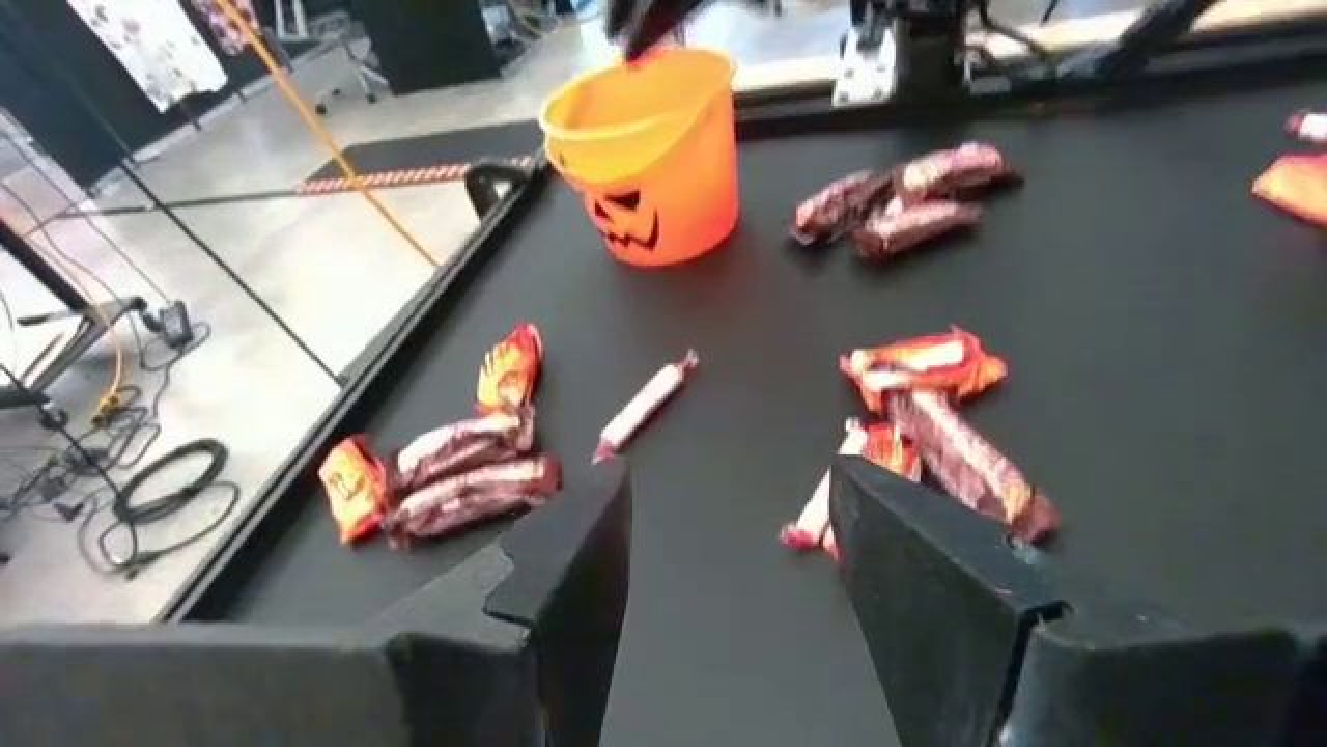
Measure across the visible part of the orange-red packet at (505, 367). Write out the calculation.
True size: about 3.7 cm
Edge pixels: (483, 363), (538, 374)
Apparent size = sqrt((538 - 483)^2 + (374 - 363)^2) = 56 px
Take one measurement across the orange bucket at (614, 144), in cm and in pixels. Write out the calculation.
True size: about 13.3 cm
Edge pixels: (549, 161), (734, 154)
Apparent size = sqrt((734 - 549)^2 + (161 - 154)^2) = 185 px
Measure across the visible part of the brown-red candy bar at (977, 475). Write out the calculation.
True size: about 9.1 cm
Edge pixels: (896, 394), (1041, 539)
Apparent size = sqrt((1041 - 896)^2 + (539 - 394)^2) = 205 px
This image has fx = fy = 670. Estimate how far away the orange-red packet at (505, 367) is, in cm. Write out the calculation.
Depth = focal length * true size / apparent size = 670 * 3.7 / 56 = 44.3 cm
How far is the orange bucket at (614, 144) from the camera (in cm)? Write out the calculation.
Depth = focal length * true size / apparent size = 670 * 13.3 / 185 = 48.2 cm
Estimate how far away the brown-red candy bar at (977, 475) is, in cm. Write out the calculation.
Depth = focal length * true size / apparent size = 670 * 9.1 / 205 = 29.7 cm
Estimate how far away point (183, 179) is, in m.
4.128
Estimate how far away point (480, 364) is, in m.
0.486
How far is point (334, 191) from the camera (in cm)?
332.3
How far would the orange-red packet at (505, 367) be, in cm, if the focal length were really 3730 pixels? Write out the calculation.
Depth = focal length * true size / apparent size = 3730 * 3.7 / 56 = 246.4 cm
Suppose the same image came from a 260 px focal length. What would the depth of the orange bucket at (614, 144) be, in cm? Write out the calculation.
Depth = focal length * true size / apparent size = 260 * 13.3 / 185 = 18.7 cm
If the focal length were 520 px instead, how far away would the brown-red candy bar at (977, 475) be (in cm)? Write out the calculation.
Depth = focal length * true size / apparent size = 520 * 9.1 / 205 = 23.1 cm
